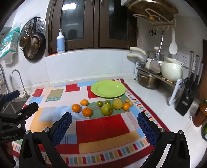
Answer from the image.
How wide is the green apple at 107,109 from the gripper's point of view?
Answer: 4.8 cm
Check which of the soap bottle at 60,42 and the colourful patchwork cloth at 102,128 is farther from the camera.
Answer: the soap bottle
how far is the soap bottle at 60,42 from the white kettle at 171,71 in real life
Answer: 70.5 cm
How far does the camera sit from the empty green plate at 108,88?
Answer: 52.2 cm
